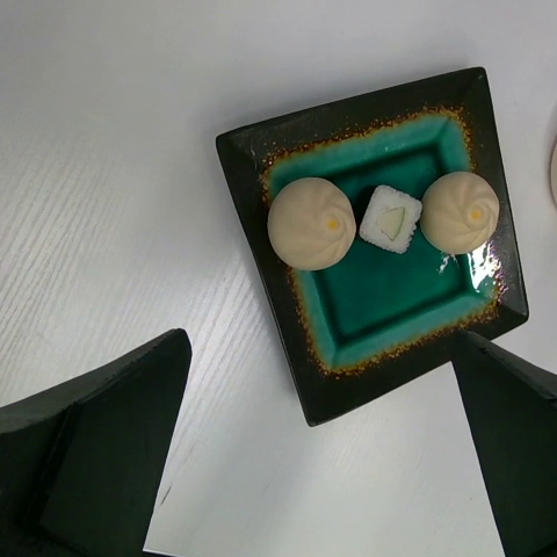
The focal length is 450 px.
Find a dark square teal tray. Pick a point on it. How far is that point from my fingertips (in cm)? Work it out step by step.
Where the fingertips would meet: at (323, 341), depth: about 14.9 cm
Dark square teal tray: at (245, 163), depth: about 27.5 cm
Forward = object depth - fingertip depth = 27.5 - 14.9 = 12.6 cm
Right of the fingertips: about -4.9 cm
Down from the fingertips: about -9.2 cm
Straight-line distance = sqrt(forward^2 + right^2 + down^2) = sqrt(12.6^2 + (-4.9)^2 + (-9.2)^2) = 16.4 cm
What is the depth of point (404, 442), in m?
0.384
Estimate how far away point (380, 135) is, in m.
0.311
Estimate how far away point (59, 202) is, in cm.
26.1
